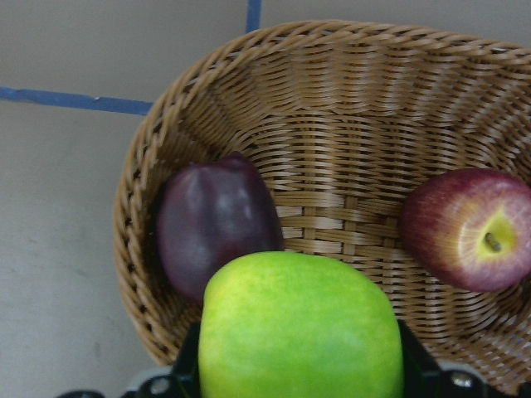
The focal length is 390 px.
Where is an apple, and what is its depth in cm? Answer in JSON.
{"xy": [297, 325], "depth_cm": 12.8}
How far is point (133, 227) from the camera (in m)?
0.214
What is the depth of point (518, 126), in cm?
27.8
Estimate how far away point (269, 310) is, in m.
0.132
